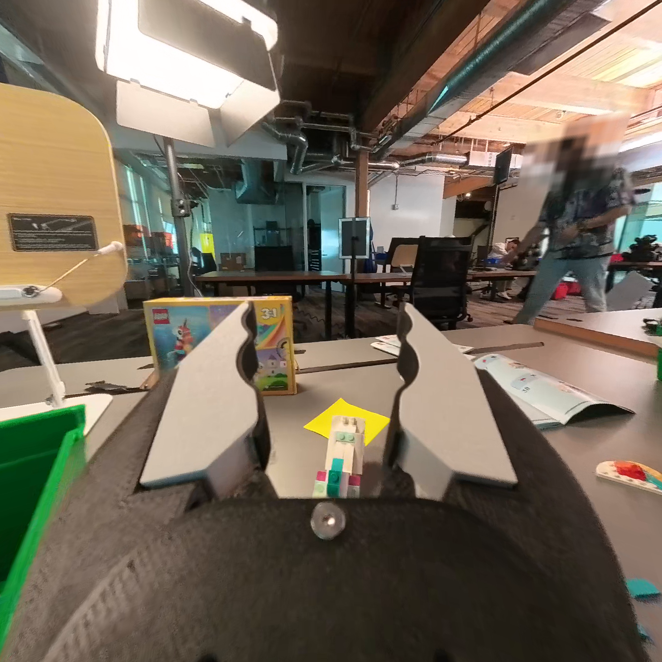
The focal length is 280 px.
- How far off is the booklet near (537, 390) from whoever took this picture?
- That's 38.1 centimetres.
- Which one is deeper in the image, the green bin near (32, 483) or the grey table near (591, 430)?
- The grey table is deeper.
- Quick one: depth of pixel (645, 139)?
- Maybe 453.2 centimetres.
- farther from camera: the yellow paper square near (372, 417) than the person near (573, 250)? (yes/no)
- no
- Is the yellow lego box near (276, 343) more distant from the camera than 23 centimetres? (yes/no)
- yes
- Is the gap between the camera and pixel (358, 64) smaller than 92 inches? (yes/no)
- no
